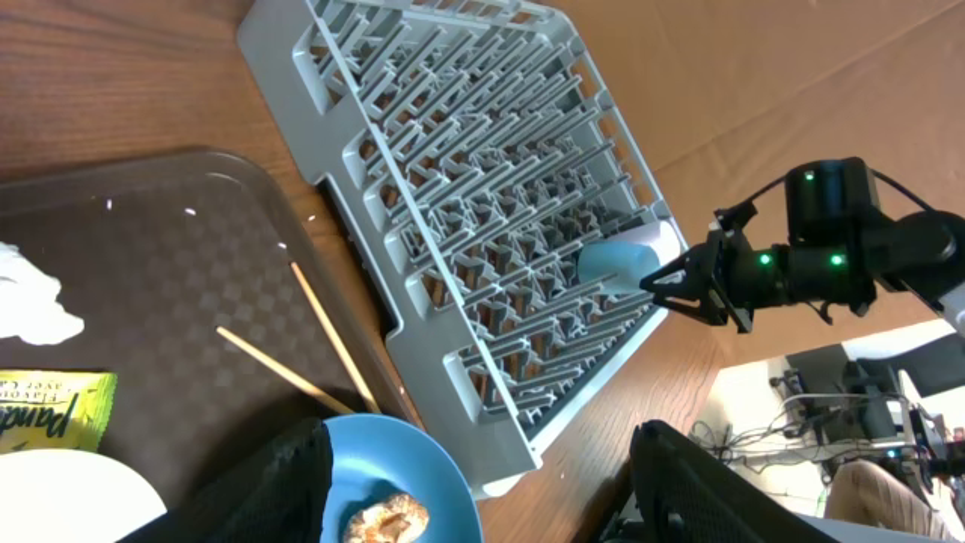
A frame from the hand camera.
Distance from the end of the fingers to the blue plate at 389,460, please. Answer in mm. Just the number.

307

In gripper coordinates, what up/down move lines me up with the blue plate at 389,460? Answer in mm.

down 221

